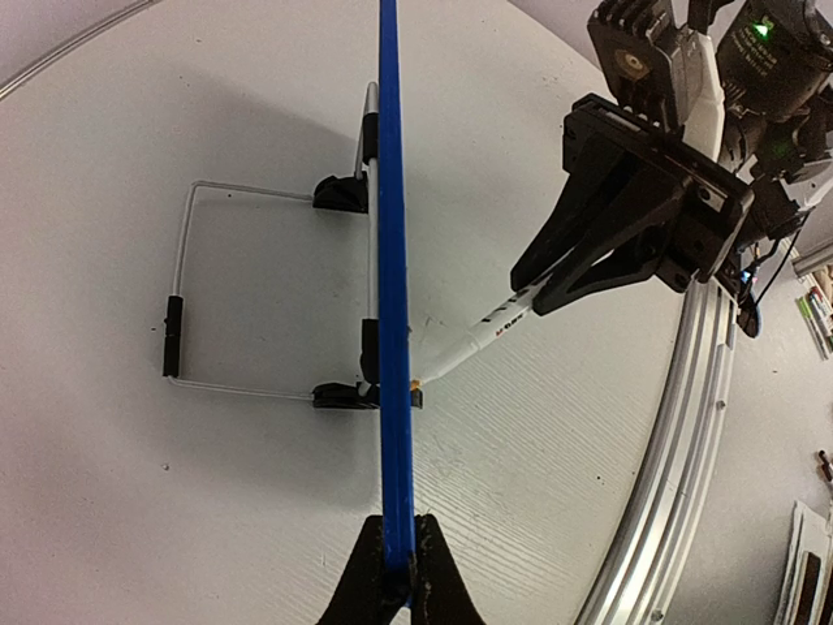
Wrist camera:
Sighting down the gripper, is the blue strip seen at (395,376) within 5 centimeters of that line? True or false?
True.
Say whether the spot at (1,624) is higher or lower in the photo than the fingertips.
In the photo, the spot at (1,624) appears lower than the fingertips.
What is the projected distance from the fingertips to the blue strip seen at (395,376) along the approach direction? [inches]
Looks like 0.3 inches.
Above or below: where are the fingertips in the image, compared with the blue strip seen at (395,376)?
The fingertips appear below the blue strip seen at (395,376) in the image.
